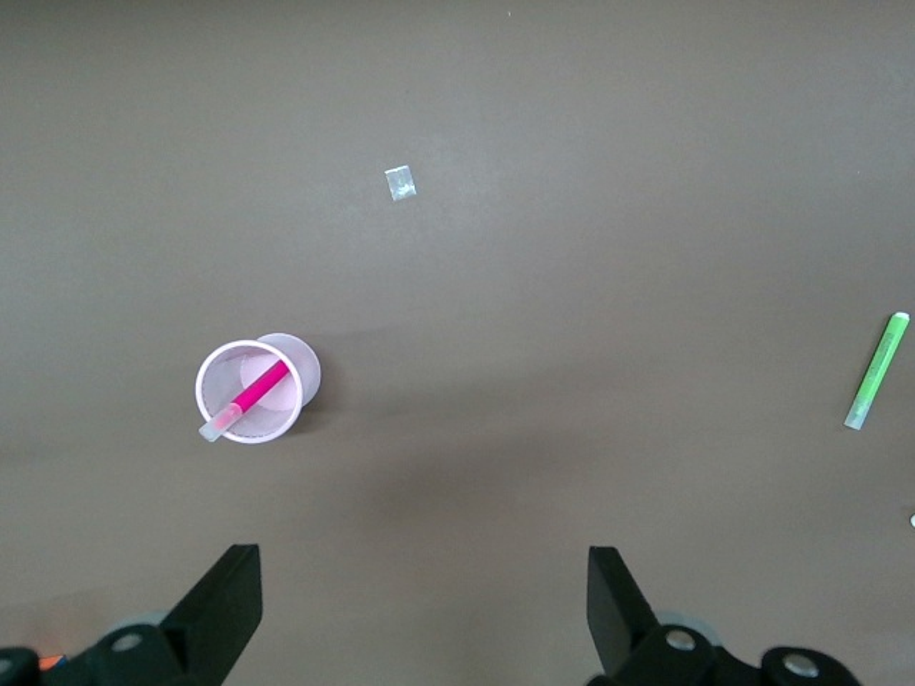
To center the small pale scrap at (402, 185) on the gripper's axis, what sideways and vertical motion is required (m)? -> 0.048 meters left, then 0.189 meters up
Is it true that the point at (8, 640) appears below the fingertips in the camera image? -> yes
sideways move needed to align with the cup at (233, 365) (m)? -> 0.208 meters left
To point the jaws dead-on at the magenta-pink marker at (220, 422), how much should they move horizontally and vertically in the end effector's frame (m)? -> 0.196 meters left, then 0.027 meters down
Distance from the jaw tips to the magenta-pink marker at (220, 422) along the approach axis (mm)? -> 306 millimeters
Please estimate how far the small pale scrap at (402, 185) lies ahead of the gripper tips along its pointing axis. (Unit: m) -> 0.393 meters
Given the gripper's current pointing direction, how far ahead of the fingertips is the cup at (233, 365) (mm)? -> 364 millimeters
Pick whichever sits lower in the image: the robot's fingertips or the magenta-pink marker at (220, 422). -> the robot's fingertips
